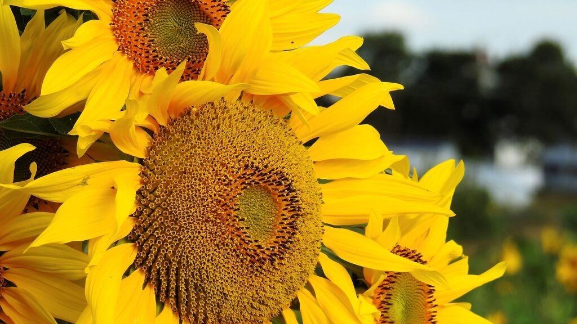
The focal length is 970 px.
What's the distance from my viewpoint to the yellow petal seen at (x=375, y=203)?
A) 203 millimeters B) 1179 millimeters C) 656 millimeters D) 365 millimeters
C) 656 millimeters
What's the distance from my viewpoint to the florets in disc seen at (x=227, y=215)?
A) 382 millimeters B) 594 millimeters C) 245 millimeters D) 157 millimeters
B) 594 millimeters
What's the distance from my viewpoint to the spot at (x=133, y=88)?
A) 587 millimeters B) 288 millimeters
A) 587 millimeters
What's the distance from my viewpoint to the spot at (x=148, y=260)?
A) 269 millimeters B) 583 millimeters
B) 583 millimeters
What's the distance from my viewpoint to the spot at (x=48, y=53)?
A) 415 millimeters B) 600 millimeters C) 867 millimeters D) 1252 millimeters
B) 600 millimeters
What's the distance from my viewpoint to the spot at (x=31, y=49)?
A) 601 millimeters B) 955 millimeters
A) 601 millimeters
